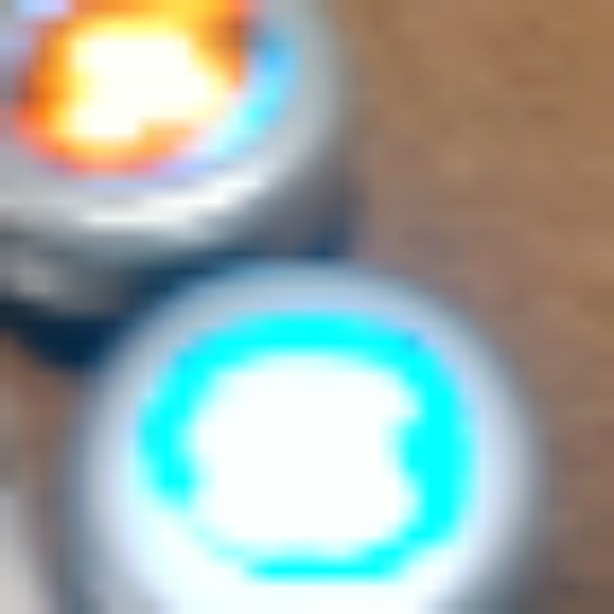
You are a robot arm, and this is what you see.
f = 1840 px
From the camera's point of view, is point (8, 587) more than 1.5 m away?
No.
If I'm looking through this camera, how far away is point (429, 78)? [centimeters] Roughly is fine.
34
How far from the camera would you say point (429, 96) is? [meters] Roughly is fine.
0.34
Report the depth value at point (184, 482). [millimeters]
250
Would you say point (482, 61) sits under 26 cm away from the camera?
No.
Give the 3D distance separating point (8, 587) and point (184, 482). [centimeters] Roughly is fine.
53
